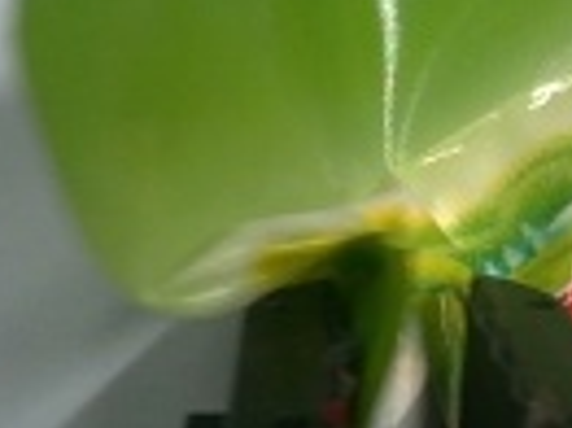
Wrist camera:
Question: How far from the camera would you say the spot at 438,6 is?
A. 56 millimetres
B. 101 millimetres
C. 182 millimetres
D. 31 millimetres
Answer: B. 101 millimetres

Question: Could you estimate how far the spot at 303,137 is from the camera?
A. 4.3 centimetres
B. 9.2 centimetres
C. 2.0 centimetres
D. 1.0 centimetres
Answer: B. 9.2 centimetres

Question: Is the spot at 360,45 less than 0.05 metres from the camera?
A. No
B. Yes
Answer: A. No

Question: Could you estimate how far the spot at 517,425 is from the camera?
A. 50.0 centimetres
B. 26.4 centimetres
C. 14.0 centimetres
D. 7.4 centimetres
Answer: D. 7.4 centimetres

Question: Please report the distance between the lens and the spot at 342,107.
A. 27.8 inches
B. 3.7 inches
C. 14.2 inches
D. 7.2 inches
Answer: B. 3.7 inches

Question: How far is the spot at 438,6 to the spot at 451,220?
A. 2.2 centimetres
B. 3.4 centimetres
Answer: A. 2.2 centimetres

